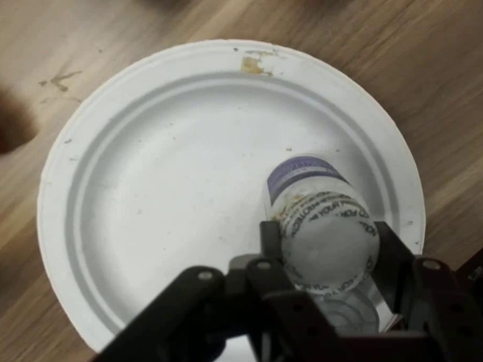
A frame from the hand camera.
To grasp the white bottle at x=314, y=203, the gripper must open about 3.5cm.
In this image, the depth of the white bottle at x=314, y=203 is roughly 15.4cm.
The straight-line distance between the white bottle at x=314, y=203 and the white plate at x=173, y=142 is 10.1cm.
